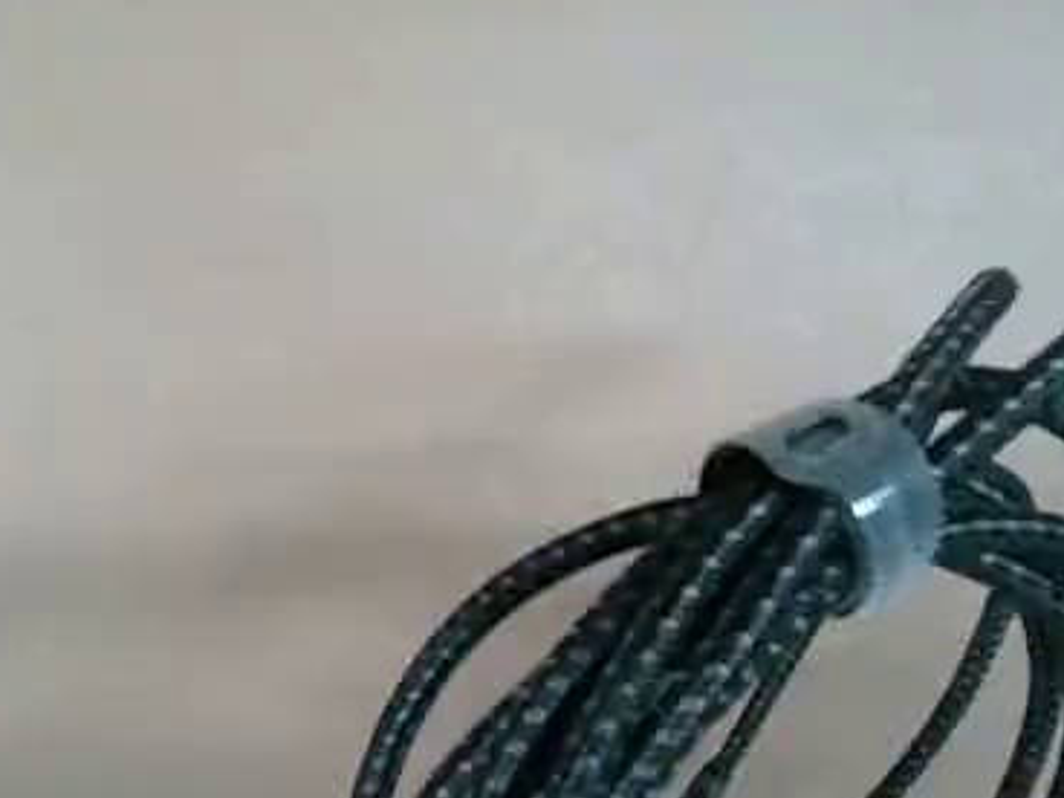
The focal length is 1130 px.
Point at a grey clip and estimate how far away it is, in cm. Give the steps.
Position in the image: (837, 475)
Endpoints: (799, 409), (919, 569)
Apparent size = √((919 − 799)² + (569 − 409)²) = 200 px
Actual size ≈ 2.3 cm
Distance from the camera = focal length × actual size ÷ apparent size = 1130 × 2.3 ÷ 200 = 13.0 cm
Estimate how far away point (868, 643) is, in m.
0.34
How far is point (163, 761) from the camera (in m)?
0.32
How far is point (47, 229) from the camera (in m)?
0.29
